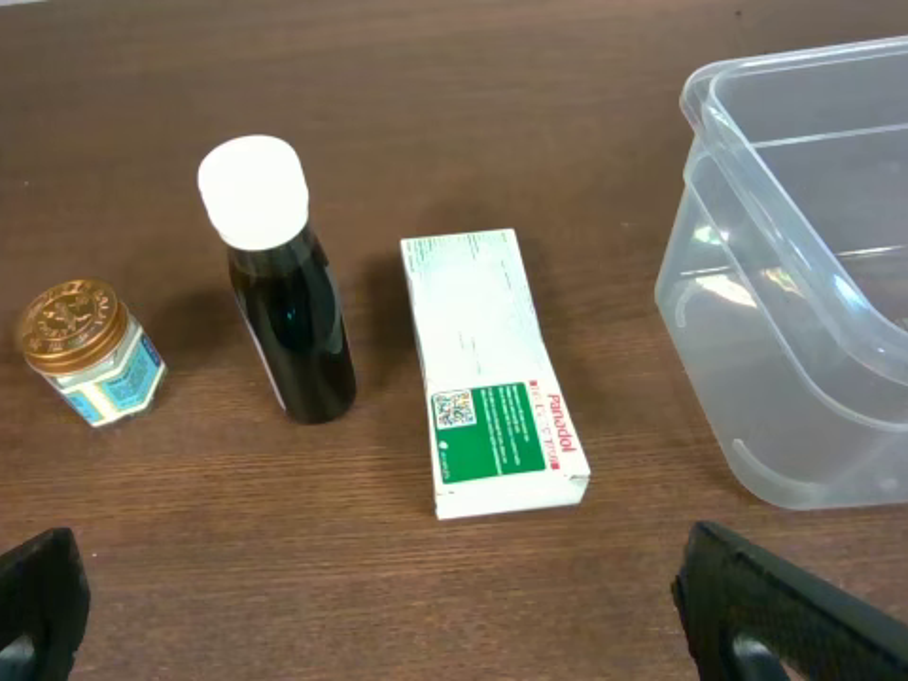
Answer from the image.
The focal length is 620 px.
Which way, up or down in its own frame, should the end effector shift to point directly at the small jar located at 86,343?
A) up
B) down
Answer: B
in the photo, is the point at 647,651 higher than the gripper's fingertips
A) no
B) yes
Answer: A
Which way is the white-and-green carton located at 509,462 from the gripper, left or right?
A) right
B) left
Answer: A
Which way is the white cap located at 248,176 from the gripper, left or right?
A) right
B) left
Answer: B
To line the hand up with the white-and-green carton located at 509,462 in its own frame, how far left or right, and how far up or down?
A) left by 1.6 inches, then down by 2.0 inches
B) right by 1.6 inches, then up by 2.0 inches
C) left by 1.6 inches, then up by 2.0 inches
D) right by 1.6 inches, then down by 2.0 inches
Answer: D
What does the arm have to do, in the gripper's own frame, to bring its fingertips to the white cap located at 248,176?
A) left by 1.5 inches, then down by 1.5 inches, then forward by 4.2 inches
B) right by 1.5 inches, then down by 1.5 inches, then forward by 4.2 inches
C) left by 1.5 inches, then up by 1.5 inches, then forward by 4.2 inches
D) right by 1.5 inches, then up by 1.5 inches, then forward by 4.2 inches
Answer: C
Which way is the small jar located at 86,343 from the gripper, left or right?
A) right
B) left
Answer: B
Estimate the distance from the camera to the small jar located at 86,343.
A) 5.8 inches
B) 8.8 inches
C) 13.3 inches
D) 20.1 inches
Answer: B
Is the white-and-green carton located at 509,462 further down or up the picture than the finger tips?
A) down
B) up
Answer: B
